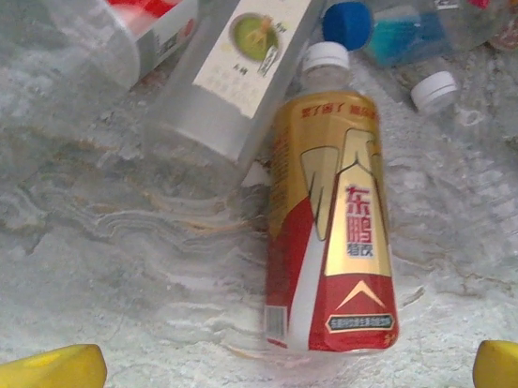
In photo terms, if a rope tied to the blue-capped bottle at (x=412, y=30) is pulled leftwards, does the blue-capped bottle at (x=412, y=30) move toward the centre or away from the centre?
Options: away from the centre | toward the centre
toward the centre
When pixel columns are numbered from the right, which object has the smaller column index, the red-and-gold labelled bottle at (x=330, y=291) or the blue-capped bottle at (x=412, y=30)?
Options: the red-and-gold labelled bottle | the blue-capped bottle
the blue-capped bottle
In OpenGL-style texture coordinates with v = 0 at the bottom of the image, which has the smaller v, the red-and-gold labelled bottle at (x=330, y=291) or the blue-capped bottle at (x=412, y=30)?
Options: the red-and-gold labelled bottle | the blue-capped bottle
the red-and-gold labelled bottle
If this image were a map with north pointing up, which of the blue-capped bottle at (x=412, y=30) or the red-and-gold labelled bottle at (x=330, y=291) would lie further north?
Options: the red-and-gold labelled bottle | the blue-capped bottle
the blue-capped bottle
